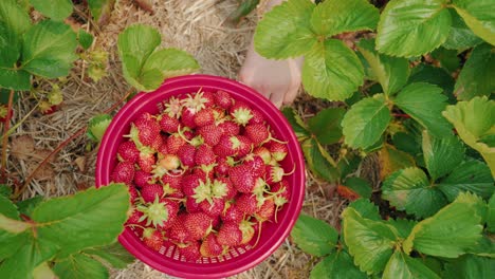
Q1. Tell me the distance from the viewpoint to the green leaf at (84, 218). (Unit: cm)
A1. 83.2 cm

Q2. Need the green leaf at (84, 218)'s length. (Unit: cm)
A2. 9.0 cm

